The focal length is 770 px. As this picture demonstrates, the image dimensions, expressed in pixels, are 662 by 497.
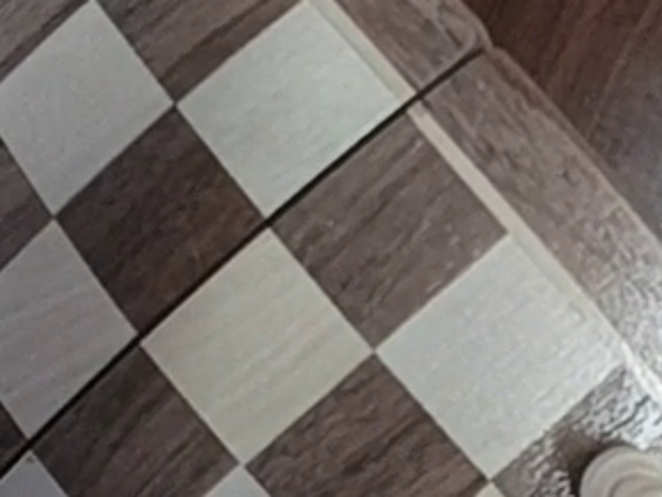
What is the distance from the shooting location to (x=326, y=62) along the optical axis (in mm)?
135

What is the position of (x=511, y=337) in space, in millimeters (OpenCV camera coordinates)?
(30, 15, 127)

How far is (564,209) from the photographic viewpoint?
12.7 cm

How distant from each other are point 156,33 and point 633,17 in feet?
0.327

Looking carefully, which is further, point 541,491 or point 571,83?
point 571,83

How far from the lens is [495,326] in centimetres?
12.7

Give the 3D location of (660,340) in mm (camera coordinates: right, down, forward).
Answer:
(57, 16, 124)

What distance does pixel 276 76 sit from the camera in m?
0.136

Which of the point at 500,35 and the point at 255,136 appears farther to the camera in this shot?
the point at 500,35

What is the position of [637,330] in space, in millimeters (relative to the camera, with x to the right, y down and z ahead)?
(52, 14, 124)

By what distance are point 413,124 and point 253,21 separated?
36mm

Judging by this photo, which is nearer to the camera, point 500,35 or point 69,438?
point 69,438

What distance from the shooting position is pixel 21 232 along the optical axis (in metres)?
0.140

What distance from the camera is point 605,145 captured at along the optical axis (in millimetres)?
152

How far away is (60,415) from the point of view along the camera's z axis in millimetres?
135

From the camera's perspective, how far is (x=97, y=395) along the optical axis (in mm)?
135

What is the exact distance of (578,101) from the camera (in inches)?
6.06

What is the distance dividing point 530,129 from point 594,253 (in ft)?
0.080
